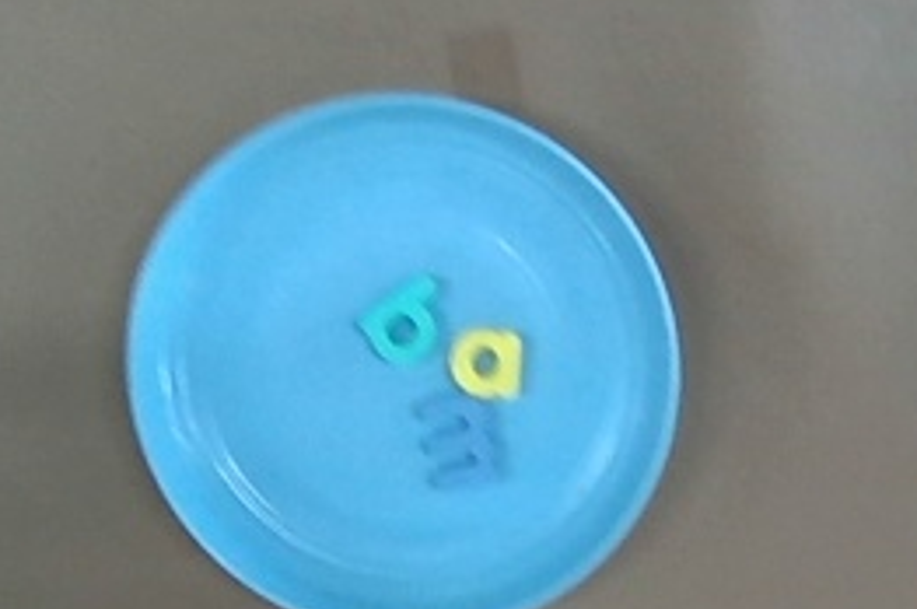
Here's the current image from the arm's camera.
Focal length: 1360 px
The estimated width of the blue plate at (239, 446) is 0.201 m.
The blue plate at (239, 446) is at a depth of 0.510 m.
